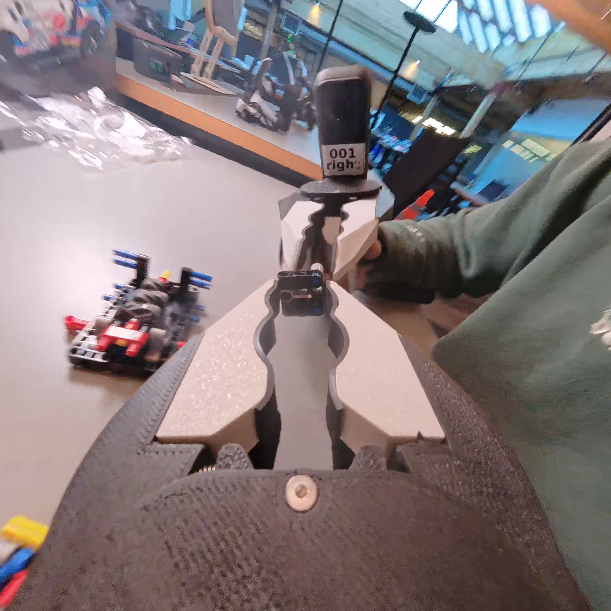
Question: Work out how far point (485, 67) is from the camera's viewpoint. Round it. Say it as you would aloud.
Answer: Five hundred four centimetres

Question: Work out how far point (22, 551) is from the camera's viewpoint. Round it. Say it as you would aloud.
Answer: Ten centimetres

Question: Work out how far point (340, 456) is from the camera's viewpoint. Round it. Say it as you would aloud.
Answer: Nineteen centimetres

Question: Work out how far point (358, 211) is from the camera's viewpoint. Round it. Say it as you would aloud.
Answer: Twenty centimetres

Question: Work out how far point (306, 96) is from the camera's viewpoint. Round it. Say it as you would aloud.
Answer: One hundred twelve centimetres

